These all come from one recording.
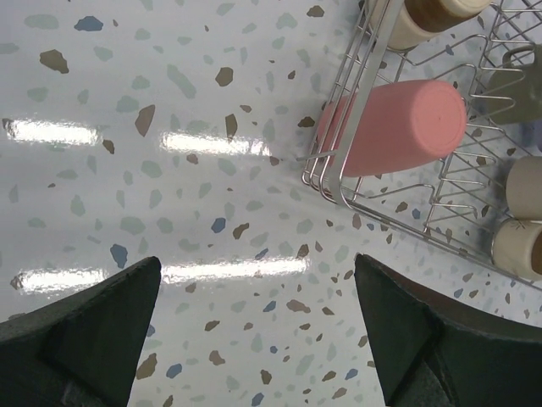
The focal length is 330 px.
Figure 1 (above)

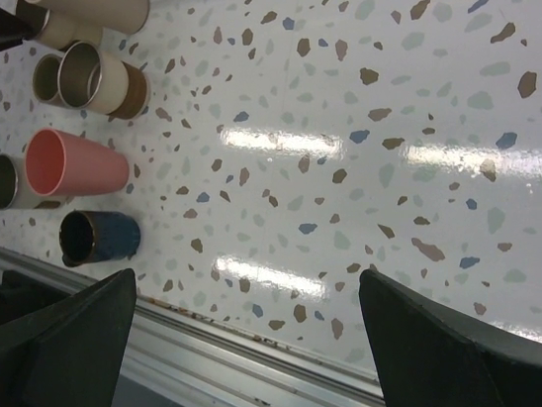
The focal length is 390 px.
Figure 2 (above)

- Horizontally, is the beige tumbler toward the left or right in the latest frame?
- left
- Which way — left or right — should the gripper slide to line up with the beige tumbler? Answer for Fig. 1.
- right
